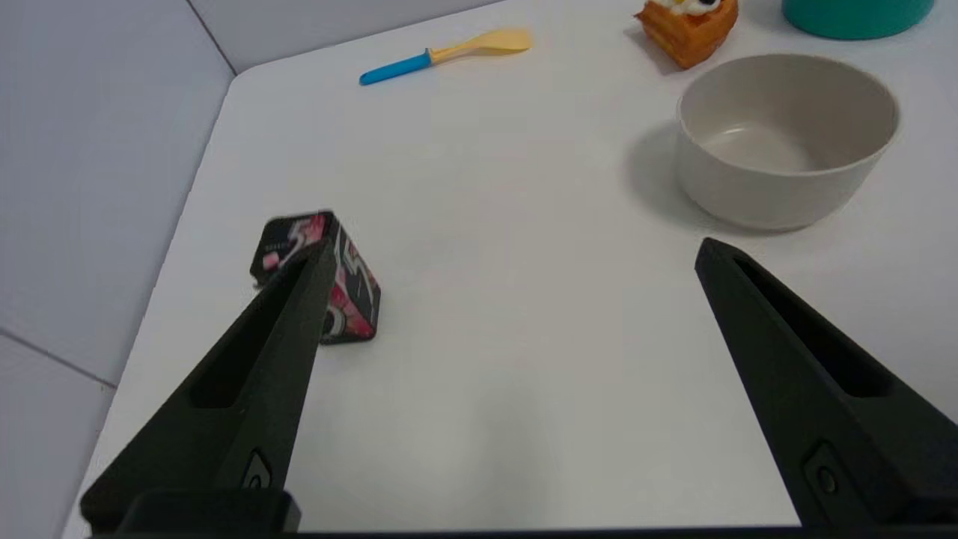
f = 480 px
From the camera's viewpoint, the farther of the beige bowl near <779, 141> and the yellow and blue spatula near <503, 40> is the yellow and blue spatula.
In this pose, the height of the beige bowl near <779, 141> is 58 mm.
